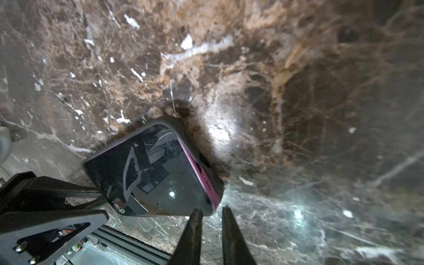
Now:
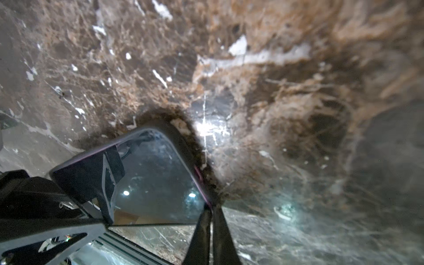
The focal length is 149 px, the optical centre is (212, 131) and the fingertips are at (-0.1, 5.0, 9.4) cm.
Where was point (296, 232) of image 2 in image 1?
[259, 195]
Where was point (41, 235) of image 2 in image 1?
[49, 224]
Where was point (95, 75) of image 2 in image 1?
[88, 79]
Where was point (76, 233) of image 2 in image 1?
[80, 223]
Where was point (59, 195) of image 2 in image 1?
[64, 191]
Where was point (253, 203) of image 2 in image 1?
[222, 173]
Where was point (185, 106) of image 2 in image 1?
[158, 95]
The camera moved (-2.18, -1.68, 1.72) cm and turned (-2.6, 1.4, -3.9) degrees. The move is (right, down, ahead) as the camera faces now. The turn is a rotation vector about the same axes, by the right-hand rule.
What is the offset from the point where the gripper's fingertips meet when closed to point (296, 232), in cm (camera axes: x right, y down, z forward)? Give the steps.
Match in image 1: (259, 195)
Lens distortion: small
Corrected for the turn = (259, 195) rotated by (2.6, -1.4, 3.9) degrees = (250, 190)
Shift in x = 250 − 296 = -46 px
Pixels from centre = 250 − 212 = 38 px
Depth = (focal length × move right − pixels from centre × move ahead) / shift = (149 × (-2.18) − 38 × 1.72) / (-46) = (-324.82 − 65.36) / (-46) = -390.18 / (-46) = 8.5 cm
Right of the camera ≈ 4.8 cm
Down from the camera ≈ 5.4 cm
From the fingertips = (right, down, depth) − fingertips = (4.8, 5.4, 8.5) − (-0.1, 5.0, 9.4) = (4.9, 0.4, -0.9) cm
Is that point where the fingertips would close? maybe
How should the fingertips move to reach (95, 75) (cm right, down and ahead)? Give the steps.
Match in image 1: (88, 79)
Lens distortion: small
Corrected for the turn = (88, 79) rotated by (2.6, -1.4, 3.9) degrees = (84, 61)
Shift in y = 61 − 75 = -14 px
Pixels from centre = 61 − 131 = -70 px
Depth = (focal length × move down − pixels from centre × move ahead) / shift = (149 × (-1.68) − (-70) × 1.72) / (-14) = (-250.32 − (-120.4)) / (-14) = -129.92 / (-14) = 9.3 cm
Right of the camera ≈ -7.4 cm
Down from the camera ≈ -3.3 cm
From the fingertips = (right, down, depth) − fingertips = (-7.4, -3.3, 9.3) − (-0.1, 5.0, 9.4) = (-7.3, -8.3, -0.1) cm
Is that point where the fingertips would close? no
